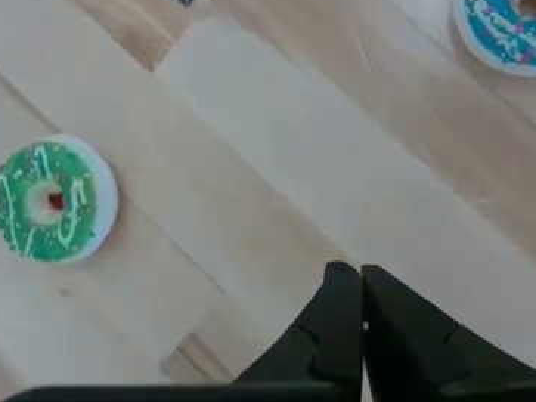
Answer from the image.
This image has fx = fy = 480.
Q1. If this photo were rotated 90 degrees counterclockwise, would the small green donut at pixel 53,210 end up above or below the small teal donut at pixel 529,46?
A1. below

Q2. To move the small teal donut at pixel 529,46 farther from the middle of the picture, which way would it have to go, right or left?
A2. right

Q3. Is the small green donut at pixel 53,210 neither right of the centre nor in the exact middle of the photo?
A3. yes

